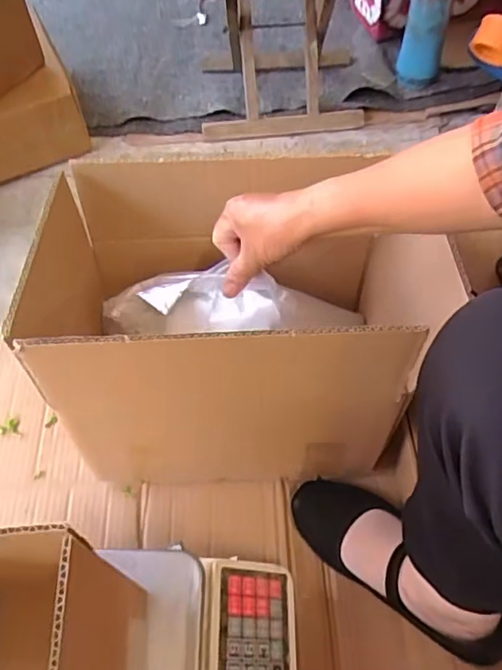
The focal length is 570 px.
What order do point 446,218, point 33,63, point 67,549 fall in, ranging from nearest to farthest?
point 67,549, point 446,218, point 33,63

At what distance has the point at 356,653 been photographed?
1.949 ft

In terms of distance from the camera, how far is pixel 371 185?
1.403 feet

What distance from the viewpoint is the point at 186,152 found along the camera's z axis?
97.6 cm

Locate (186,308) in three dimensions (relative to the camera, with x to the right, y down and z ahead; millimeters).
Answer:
(-66, -28, 585)

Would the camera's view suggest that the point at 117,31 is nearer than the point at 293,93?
No

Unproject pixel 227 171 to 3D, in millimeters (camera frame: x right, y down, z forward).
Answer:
(-23, -162, 556)

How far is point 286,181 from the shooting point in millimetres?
568

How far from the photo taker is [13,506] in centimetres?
65.6

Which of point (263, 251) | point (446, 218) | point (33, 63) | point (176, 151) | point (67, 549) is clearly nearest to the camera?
point (67, 549)

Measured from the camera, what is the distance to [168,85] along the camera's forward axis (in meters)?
1.067

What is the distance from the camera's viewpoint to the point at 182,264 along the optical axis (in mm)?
658

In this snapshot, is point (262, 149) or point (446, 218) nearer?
point (446, 218)

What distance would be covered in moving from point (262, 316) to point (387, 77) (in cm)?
66.3

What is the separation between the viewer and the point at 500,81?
0.958 metres

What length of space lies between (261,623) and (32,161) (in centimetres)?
76.1

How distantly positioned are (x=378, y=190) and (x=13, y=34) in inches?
26.45

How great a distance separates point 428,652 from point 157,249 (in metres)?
0.495

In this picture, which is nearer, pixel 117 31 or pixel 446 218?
pixel 446 218

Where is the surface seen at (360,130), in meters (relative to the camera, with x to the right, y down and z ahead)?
(0.189, -0.354, 0.968)

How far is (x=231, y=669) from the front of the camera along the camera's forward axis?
1.733ft

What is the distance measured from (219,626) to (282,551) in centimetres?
13.3

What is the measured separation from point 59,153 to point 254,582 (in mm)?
729
